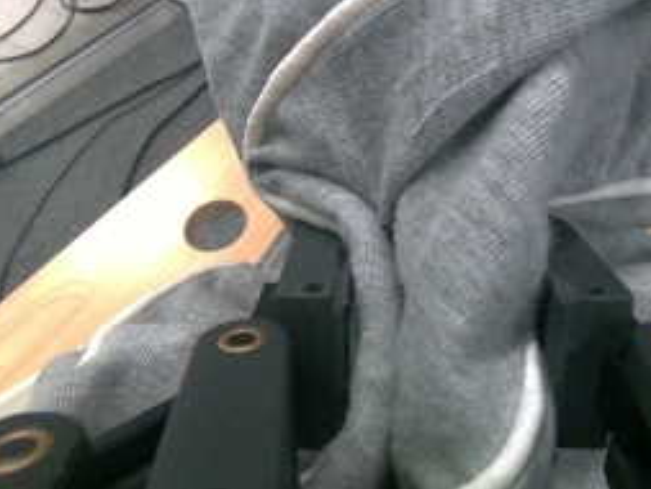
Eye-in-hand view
Depth-wise, pixel (52, 104) or the grey garment at (454, 171): which comes first?
The grey garment at (454, 171) is in front.

how much farther is pixel (1, 243) compared to pixel (176, 256)
by 35.9 in

how much deeper in the frame is pixel (45, 284) than pixel (338, 173)
Depth difference is 13.6 in.

